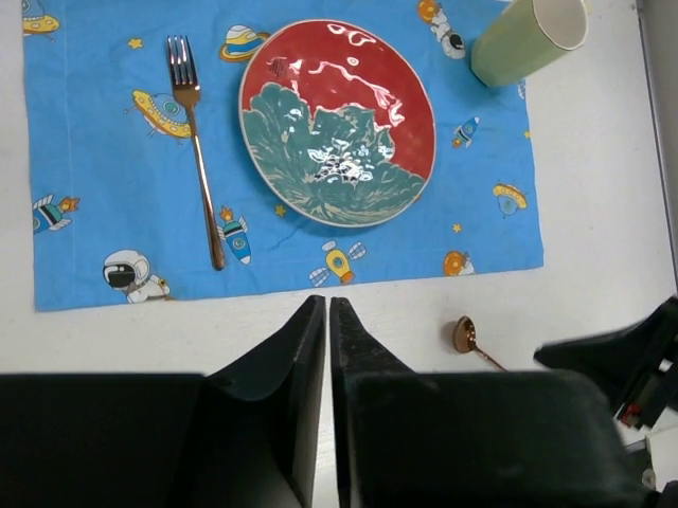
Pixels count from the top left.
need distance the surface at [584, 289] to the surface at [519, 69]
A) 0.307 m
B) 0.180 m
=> A)
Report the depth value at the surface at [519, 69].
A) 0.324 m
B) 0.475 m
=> B)
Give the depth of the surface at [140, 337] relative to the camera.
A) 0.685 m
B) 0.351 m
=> B)
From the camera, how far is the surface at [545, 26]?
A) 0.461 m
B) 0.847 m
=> A)
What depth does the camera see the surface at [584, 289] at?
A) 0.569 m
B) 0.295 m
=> A)
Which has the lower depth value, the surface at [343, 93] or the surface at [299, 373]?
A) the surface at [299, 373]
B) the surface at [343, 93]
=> A)
